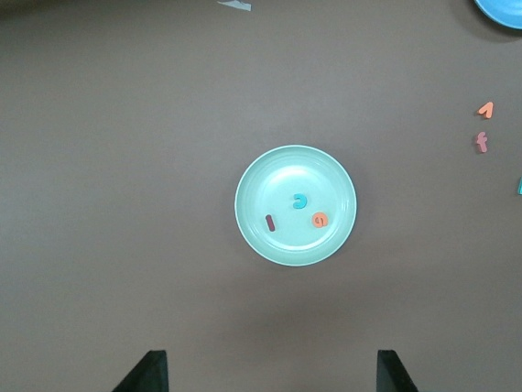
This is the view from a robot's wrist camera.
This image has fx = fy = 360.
Give the lateral move that would center the gripper on the green plate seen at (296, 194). [centimetres] Digits only. Count right as positive.
Answer: 1.0
What's the forward offset of the green plate from the fingertips along the tool axis? [centimetres] Digits only.
Answer: 43.6
How far do you have to raise or lower the gripper, in its own frame, to point straight at the green plate? [centimetres] Digits only. Use signs: + is down.
Answer: -7.3
